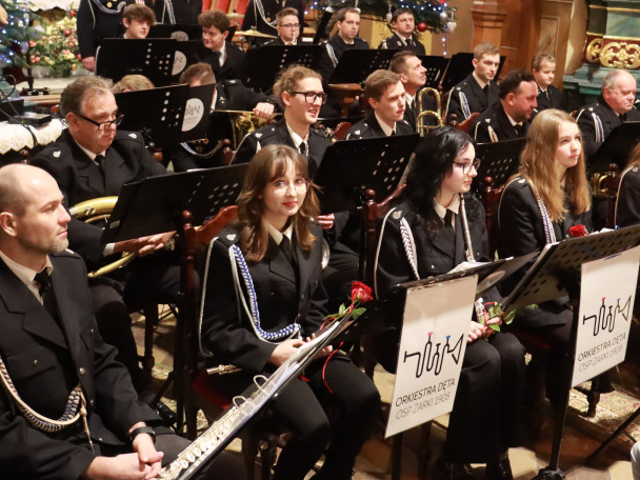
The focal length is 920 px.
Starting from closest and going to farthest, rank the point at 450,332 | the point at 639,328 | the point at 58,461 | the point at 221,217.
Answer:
the point at 58,461, the point at 450,332, the point at 221,217, the point at 639,328

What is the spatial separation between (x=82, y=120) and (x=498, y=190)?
2.16 metres

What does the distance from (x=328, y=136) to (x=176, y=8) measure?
5048 mm

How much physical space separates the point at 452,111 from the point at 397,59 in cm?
104

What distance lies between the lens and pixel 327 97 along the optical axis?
7.66 meters

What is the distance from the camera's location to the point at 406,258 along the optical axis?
12.6ft

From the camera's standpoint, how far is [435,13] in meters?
10.7

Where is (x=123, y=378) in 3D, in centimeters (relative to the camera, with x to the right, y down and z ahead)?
(-61, 43, 292)

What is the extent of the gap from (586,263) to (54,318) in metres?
1.86

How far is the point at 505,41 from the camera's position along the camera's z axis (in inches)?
438

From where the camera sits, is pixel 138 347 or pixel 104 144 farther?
pixel 138 347

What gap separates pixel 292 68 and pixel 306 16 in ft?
23.0

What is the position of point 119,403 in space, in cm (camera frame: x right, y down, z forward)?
(-61, 50, 285)

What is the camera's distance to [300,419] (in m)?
3.22

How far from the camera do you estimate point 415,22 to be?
10536 millimetres

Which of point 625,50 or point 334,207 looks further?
point 625,50

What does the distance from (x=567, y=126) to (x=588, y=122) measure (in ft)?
7.37

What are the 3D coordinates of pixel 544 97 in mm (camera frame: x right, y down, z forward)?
(1851, -1175, 7523)

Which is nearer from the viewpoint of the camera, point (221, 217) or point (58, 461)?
point (58, 461)

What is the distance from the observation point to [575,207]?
4.47 metres

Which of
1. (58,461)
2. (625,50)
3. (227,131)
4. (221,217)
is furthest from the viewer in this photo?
(625,50)

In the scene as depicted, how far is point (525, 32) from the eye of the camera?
36.2ft

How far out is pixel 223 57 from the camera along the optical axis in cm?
750
